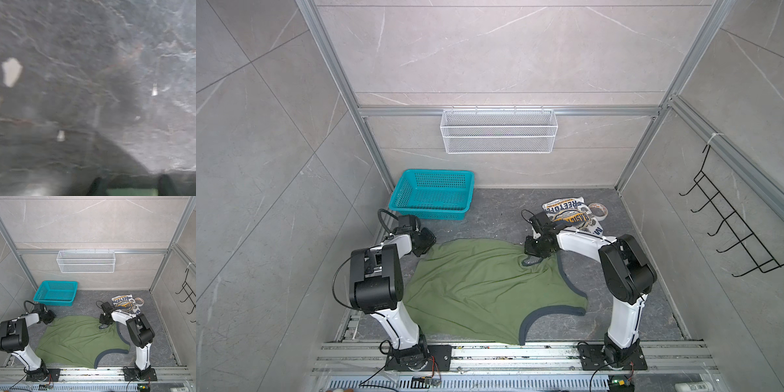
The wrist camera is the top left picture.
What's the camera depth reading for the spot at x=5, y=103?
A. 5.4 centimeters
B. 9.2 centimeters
B

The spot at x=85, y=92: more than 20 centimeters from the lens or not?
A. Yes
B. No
B

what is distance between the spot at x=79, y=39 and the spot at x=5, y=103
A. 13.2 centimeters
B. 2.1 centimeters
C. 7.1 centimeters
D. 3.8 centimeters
D

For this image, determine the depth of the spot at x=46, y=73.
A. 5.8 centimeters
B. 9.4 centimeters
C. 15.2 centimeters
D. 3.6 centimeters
B

